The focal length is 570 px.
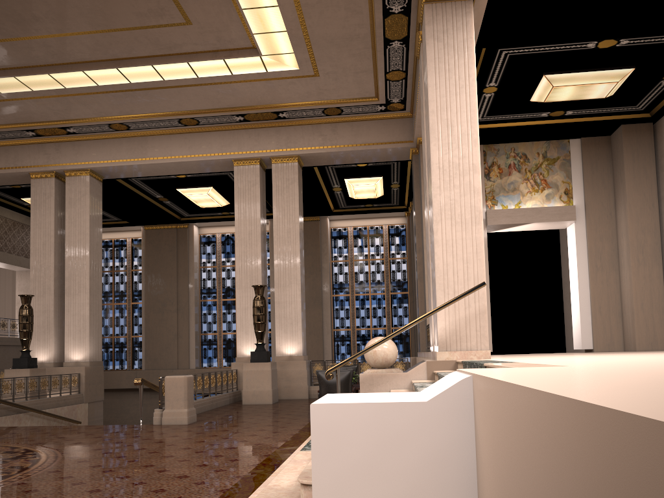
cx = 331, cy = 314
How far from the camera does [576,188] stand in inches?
564

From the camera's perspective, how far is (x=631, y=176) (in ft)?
44.2

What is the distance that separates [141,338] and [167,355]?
1.67 meters

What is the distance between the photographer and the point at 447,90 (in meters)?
8.25

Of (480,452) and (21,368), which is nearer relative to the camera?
(480,452)

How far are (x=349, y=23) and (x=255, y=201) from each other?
5570mm

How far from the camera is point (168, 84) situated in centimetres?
1297

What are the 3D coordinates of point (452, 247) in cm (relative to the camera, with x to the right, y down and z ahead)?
(172, -95, 810)

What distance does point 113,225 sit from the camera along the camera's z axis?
22.5 meters

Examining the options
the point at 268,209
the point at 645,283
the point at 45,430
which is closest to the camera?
the point at 45,430

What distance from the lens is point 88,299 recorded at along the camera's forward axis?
15.5 m

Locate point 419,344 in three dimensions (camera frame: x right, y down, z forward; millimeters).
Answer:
(2238, 766, 14551)

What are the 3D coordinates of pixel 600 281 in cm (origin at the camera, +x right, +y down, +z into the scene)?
(660, -82, 1406)

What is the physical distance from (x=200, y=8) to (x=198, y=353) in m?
14.2

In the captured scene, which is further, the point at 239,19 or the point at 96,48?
the point at 96,48

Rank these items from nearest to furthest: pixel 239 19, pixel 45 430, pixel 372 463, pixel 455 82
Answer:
pixel 372 463 → pixel 455 82 → pixel 45 430 → pixel 239 19

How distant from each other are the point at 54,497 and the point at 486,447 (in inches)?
142

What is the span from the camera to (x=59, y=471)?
575cm

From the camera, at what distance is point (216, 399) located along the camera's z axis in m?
12.5

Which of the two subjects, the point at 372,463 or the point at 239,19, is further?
the point at 239,19

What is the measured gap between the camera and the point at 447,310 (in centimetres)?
805

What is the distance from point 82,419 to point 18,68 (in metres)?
8.41

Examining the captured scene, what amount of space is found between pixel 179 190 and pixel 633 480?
1839 centimetres
